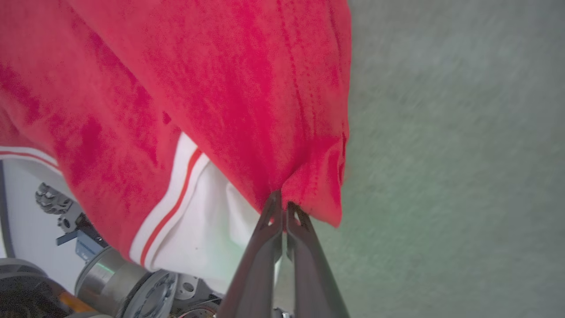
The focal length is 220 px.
Question: Give the depth of the spot at pixel (408, 76) relative to the camera. A rough figure will do.
Answer: About 111 millimeters.

Question: Find the distance between the spot at pixel (384, 32) and the camera. A rough figure will do.
Answer: About 109 millimeters.

Question: What's the range from the camera to the spot at pixel (453, 209)? A rough figure will do.
Answer: About 122 millimeters.

Question: Give me the direct distance from the spot at pixel (408, 76) to the spot at pixel (365, 39). A rough figure will do.
Answer: About 29 millimeters.

Question: Need depth of the spot at pixel (418, 223) from the camera. A rough figure will do.
Answer: About 130 millimeters.

